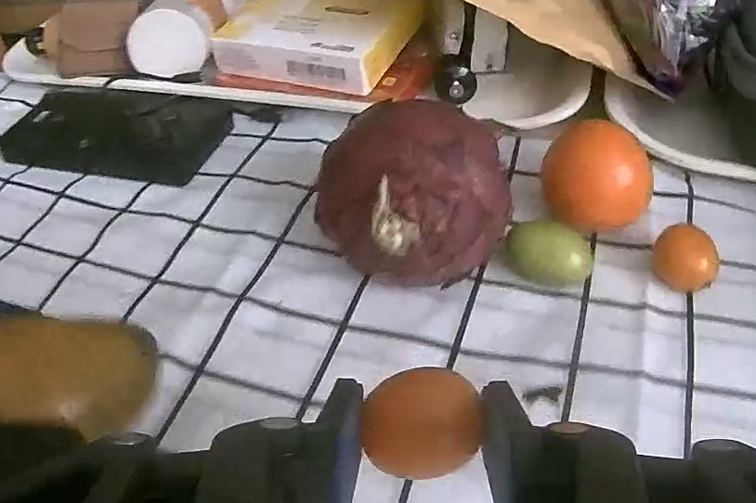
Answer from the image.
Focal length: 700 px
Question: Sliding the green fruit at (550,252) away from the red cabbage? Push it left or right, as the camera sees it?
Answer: right

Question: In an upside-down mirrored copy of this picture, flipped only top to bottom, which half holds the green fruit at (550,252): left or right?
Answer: right

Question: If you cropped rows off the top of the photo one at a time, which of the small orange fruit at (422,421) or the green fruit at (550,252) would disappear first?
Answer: the green fruit

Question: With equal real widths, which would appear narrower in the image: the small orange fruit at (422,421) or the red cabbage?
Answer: the red cabbage

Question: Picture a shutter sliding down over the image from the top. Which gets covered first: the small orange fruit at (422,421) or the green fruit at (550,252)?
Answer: the green fruit

